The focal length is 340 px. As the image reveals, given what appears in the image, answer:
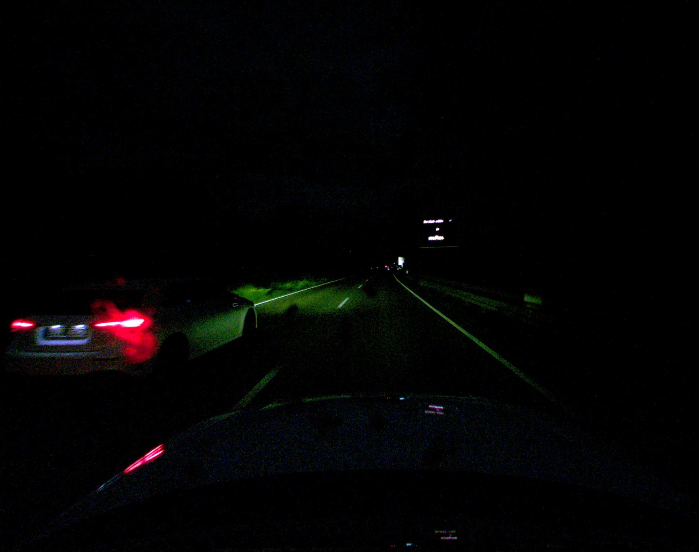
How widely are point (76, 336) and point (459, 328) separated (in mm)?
6977

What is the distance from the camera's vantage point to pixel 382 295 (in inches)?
700

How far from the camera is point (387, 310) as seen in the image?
38.2 ft

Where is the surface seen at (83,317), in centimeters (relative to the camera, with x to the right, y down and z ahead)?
(-266, 41, 360)

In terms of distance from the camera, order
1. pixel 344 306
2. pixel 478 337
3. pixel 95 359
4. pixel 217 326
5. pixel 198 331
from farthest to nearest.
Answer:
pixel 344 306, pixel 478 337, pixel 217 326, pixel 198 331, pixel 95 359

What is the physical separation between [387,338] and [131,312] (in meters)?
4.61

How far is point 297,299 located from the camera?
637 inches

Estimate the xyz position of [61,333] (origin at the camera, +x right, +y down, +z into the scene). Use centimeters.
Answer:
(-268, 53, 337)

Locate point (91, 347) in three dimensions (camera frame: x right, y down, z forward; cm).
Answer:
(-250, 69, 350)

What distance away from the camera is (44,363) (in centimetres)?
319

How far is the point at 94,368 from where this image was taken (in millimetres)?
3454

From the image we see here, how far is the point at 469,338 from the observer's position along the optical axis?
6.88m

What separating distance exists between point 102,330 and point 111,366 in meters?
0.38

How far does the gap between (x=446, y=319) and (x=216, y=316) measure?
6210 mm

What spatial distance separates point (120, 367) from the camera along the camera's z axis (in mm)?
3750

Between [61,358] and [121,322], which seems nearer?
[61,358]

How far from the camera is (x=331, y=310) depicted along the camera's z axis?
40.4 feet

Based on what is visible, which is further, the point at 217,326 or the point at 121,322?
the point at 217,326

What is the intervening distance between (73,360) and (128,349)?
0.59 meters

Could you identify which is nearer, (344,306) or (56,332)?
(56,332)

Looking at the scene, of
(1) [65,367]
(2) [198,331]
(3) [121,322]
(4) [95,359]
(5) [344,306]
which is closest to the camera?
(1) [65,367]

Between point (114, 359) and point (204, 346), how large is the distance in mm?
1971

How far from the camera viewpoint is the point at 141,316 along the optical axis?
4251 millimetres
